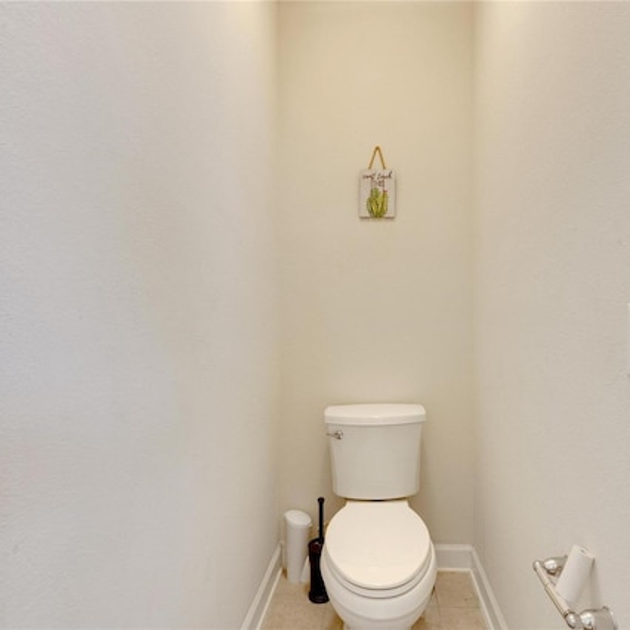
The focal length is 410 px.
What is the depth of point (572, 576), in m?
0.729
